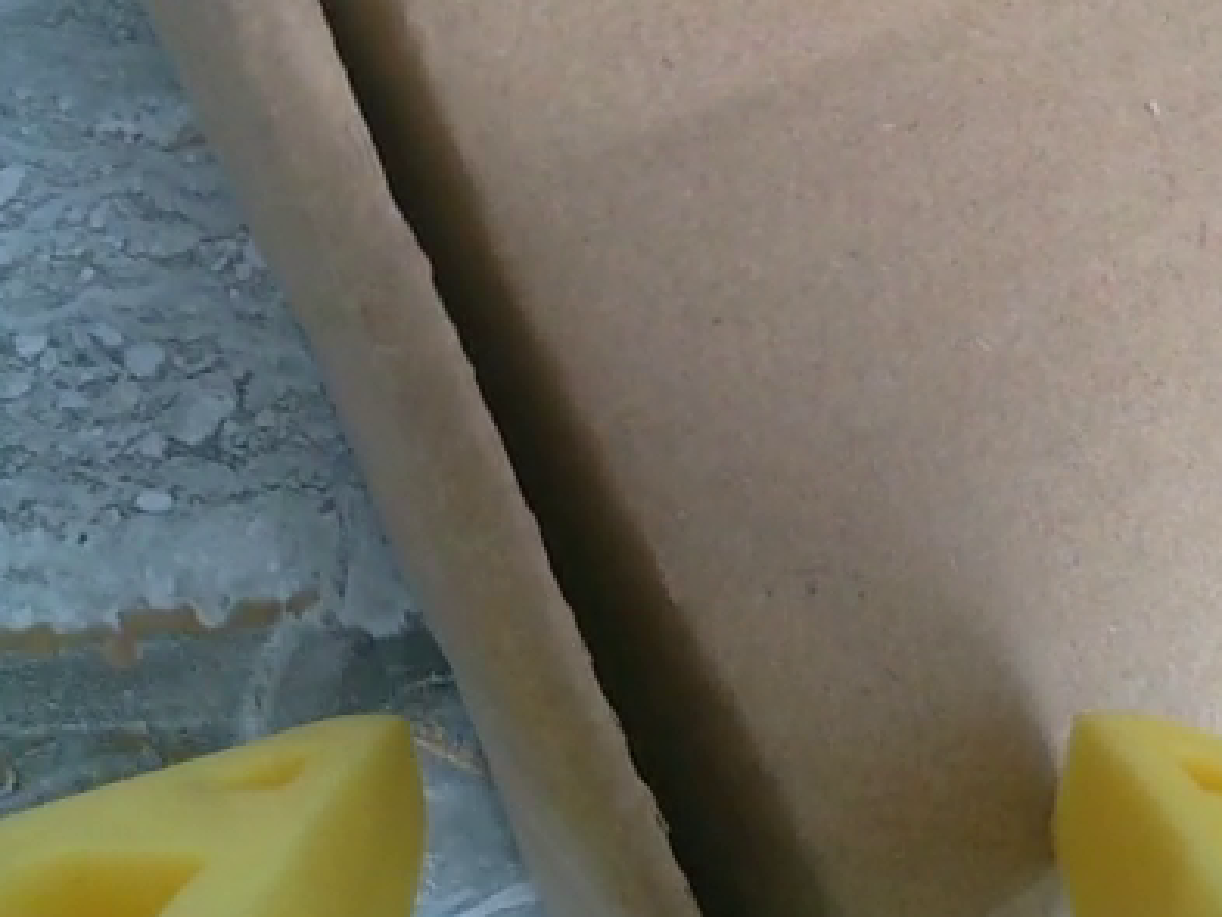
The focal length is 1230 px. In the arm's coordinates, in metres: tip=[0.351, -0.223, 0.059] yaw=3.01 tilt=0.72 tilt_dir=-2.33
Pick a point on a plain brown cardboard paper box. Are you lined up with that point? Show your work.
Plain brown cardboard paper box: pixel (1030, 88)
Spot straight below the gripper: (741, 784)
Gap right in the picture ≈ 0.025 m
Gap up in the picture ≈ 0.057 m
Picture right, in the arm's axes = (cos(yaw), sin(yaw)) = (cos(3.01), sin(3.01)) = (-0.991, 0.131)
Picture up, in the arm's axes = (-sin(yaw), cos(yaw)) = (-0.131, -0.991)
Move = gap right · picture right + gap up · picture up = 0.025 · (-0.991, 0.131) + 0.057 · (-0.131, -0.991) = (-0.032, -0.053) m
New position = tip + move = (0.351, -0.223) + (-0.032, -0.053) = (0.319, -0.276) m
Distance to move = √((-0.032)² + (-0.053)²) = 0.062 m
Lined up (within 0.02 m)? 0.062 ≥ 0.02, so no
